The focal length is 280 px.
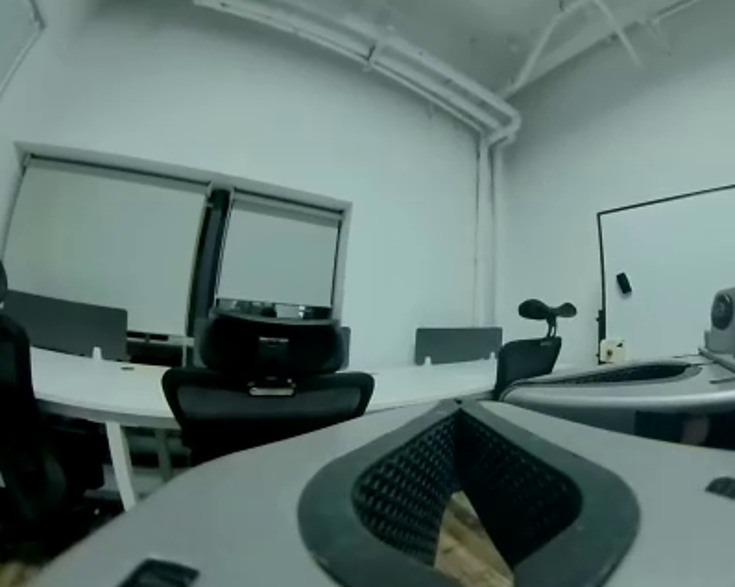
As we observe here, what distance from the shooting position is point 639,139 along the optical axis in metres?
1.08

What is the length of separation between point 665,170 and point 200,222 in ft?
9.08

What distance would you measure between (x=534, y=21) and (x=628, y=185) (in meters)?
1.61

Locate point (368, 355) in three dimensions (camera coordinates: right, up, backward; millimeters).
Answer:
(-1, -369, -1702)

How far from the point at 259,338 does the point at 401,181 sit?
1.58 metres

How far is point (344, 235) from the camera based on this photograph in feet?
5.79

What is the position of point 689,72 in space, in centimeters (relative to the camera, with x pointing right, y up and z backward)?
(194.2, 143.5, -67.6)

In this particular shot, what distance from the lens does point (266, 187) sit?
1584mm

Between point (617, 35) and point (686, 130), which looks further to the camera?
point (617, 35)

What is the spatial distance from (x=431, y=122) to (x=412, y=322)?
1.57 meters

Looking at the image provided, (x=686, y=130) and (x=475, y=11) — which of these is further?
(x=475, y=11)

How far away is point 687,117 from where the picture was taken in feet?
2.51

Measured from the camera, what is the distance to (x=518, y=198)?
6.585 ft

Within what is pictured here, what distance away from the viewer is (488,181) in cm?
210.8

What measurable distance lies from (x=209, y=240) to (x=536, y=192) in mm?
2302

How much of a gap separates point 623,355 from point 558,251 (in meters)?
0.95

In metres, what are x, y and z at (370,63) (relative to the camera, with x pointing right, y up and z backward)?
(-0.075, 1.507, -1.548)

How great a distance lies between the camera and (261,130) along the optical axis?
1.52m

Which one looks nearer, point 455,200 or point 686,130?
point 686,130

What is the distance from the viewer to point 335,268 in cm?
184.7

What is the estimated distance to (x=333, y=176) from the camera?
1672 millimetres
